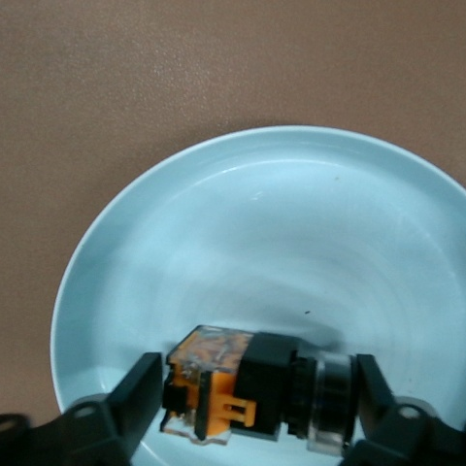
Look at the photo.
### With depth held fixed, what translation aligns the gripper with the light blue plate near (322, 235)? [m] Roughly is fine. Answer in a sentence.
I'd say 0.03m right and 0.06m up.

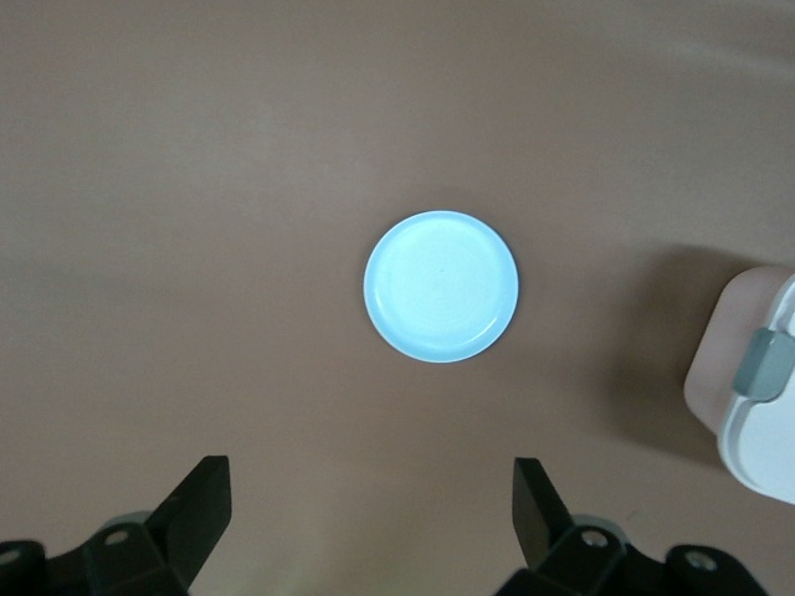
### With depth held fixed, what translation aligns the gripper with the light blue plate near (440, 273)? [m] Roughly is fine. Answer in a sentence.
I'd say 0.06m right and 0.06m up.

